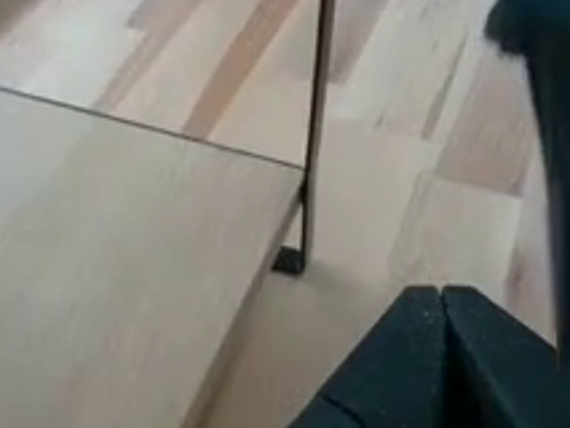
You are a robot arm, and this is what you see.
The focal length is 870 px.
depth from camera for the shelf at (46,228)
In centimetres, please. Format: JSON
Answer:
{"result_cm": 27.3}
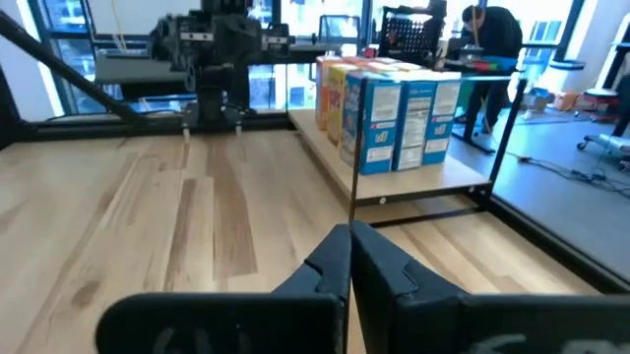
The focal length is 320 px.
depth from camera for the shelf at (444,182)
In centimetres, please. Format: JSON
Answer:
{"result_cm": 42.1}
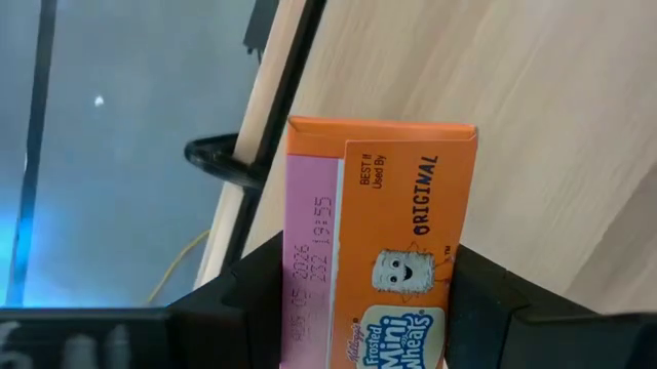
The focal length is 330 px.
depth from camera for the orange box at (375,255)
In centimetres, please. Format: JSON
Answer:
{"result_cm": 7.4}
